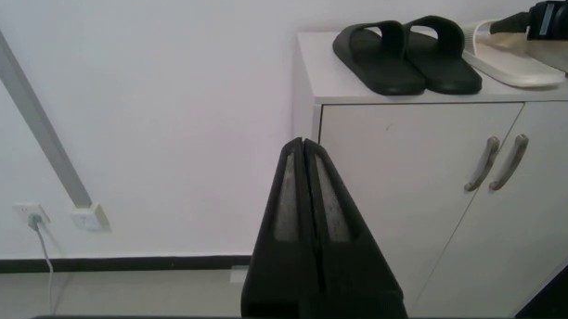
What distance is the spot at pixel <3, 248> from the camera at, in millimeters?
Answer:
807 millimeters
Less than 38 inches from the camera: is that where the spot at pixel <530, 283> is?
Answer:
yes
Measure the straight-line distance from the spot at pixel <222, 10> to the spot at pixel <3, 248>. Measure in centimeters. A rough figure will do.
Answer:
89 centimeters
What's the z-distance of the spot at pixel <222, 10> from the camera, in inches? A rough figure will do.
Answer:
20 inches
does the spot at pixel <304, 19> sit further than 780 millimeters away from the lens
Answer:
no
